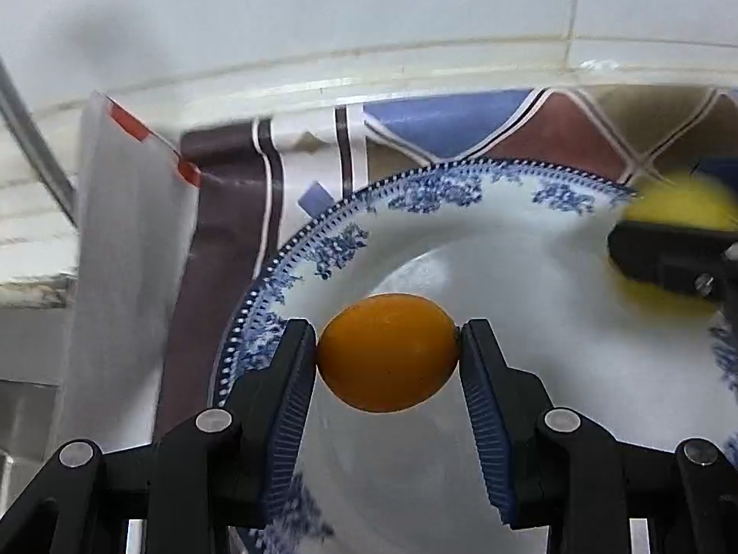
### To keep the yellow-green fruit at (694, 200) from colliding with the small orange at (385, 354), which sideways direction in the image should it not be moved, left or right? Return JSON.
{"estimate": "left"}

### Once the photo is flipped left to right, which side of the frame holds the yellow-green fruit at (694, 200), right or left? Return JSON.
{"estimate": "left"}

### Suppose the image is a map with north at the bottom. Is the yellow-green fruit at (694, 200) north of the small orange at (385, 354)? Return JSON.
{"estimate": "no"}

